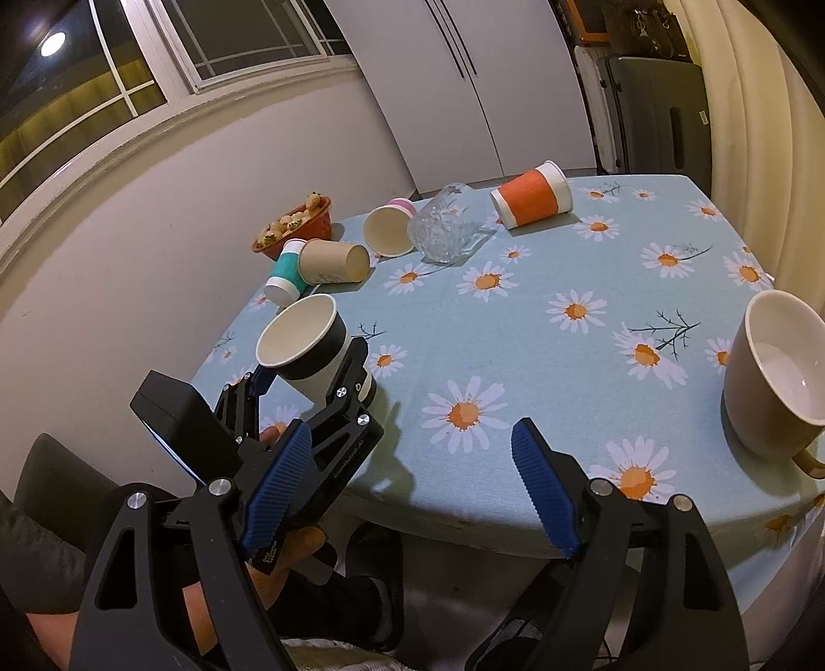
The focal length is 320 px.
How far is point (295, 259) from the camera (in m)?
0.443
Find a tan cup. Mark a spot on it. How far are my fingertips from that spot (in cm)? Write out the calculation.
Where the fingertips would meet: pixel (411, 430), depth ≈ 12.9 cm
Tan cup: pixel (325, 261), depth ≈ 40.6 cm
Forward = object depth - fingertip depth = 40.6 - 12.9 = 27.7 cm
Right of the fingertips ≈ -11.3 cm
Down from the fingertips ≈ -14.5 cm
Total distance = √(forward² + right² + down²) = √(27.7² + (-11.3)² + (-14.5)²) = 33.2 cm
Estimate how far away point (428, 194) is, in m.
1.658
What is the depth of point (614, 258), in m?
0.267
